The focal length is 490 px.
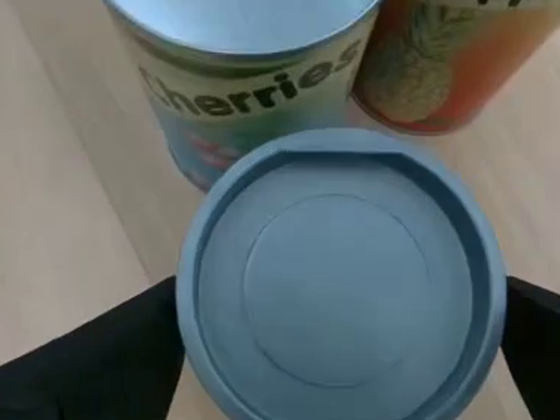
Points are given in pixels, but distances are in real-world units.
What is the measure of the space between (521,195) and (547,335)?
0.572 feet

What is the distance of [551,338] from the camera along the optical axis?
8.3 cm

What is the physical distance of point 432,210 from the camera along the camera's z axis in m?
0.10

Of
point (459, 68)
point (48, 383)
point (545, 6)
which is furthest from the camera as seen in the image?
point (459, 68)

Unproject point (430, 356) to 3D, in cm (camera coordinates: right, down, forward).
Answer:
(3.1, 3.0, 9.8)

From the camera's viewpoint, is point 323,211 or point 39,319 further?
point 39,319

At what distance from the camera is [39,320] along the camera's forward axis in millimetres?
216

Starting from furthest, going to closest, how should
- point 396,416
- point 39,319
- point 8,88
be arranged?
point 8,88 → point 39,319 → point 396,416

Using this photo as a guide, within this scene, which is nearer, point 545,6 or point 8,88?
point 545,6

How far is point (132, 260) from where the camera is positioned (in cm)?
22.4

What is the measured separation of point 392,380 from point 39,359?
2.54 inches

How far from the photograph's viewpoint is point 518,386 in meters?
0.09

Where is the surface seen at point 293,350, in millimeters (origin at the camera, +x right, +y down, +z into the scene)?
(3, 29, 99)

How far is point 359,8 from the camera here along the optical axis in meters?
0.10

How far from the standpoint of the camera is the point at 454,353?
0.323ft

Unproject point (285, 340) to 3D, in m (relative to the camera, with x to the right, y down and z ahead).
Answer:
(0.001, 0.027, 0.099)

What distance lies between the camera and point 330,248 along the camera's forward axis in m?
0.10

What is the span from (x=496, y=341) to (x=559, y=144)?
0.20m

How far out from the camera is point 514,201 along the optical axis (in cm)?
23.8

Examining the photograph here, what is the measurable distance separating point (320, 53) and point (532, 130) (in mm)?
194

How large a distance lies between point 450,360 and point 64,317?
176mm

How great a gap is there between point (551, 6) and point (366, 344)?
0.335 ft

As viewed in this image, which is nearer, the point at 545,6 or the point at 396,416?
the point at 396,416
